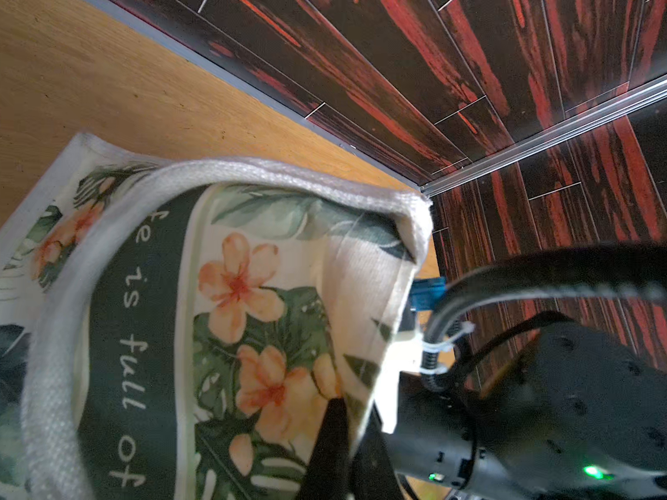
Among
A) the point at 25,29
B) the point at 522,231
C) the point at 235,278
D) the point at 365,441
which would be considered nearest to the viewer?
the point at 365,441

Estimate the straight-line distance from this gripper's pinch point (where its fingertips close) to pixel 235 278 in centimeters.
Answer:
6.0

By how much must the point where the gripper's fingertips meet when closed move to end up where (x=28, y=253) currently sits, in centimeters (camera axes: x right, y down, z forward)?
(-24.2, -4.8, 13.1)

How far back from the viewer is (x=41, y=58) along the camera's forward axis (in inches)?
10.84

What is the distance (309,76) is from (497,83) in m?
0.366

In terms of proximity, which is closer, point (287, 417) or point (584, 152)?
point (287, 417)

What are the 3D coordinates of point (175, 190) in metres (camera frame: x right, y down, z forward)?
(-0.071, -0.025, 0.128)

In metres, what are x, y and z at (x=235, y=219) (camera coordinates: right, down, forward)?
(-0.041, -0.012, 0.119)

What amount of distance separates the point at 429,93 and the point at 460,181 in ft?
1.314

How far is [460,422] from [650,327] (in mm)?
733

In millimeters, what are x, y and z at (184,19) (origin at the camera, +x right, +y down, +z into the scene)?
(-195, -283, 373)

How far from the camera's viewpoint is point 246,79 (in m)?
0.464

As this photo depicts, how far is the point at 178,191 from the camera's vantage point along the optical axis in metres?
0.128

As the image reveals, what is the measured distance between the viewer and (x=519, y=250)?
759 millimetres

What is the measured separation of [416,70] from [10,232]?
0.553 metres

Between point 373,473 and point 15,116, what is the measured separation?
0.377 metres

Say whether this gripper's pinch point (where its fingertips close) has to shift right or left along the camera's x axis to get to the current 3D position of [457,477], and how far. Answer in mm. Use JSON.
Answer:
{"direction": "right", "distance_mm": 68}

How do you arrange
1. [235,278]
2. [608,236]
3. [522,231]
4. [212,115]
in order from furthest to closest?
[522,231]
[608,236]
[212,115]
[235,278]

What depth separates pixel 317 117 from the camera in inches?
22.47

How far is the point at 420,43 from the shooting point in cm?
43.5

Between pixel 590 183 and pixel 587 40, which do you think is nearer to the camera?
pixel 587 40

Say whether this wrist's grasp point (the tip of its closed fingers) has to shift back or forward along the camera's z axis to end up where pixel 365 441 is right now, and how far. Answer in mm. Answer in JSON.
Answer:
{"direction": "back", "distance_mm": 25}

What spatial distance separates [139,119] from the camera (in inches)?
12.89

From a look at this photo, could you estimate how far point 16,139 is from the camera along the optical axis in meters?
0.249

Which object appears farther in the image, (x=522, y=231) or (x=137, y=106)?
(x=522, y=231)

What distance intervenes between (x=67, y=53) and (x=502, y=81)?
0.654m

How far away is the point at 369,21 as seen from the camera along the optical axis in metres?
0.394
